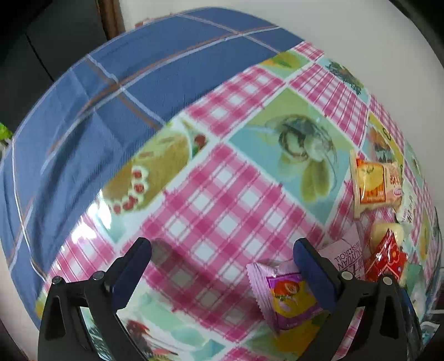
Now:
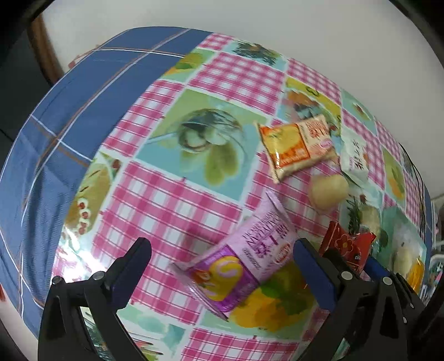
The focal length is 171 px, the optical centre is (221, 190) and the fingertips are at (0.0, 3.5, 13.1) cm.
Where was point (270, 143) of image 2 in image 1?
[361, 177]
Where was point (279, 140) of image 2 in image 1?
[369, 176]
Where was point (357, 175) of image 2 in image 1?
[405, 227]
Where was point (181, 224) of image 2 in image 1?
[267, 235]
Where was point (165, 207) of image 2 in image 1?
[253, 211]
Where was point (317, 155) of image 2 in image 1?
[389, 201]
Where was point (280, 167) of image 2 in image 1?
[364, 203]
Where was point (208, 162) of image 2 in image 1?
[305, 175]
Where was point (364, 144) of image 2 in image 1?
[415, 200]
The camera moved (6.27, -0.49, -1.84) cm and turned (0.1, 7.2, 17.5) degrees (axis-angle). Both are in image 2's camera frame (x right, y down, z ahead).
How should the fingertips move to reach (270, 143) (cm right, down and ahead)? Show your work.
In image 1: (361, 177)
Lens distortion: too large to triangulate
Depth by eye: about 15.8 cm
Right of the camera: about 4.8 cm
Down from the camera: about -4.6 cm
Offset = (right, down, depth) - fingertips = (4.8, -4.6, 15.8) - (0.0, 3.5, 13.1) = (4.8, -8.1, 2.7) cm
Between the fingers? no
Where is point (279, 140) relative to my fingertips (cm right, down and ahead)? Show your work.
In image 1: (369, 176)
Lens distortion: too large to triangulate
Depth by eye: about 15.7 cm
Right of the camera: about 5.8 cm
Down from the camera: about -5.0 cm
Offset = (right, down, depth) - fingertips = (5.8, -5.0, 15.7) - (0.0, 3.5, 13.1) = (5.8, -8.5, 2.6) cm
Between the fingers? no
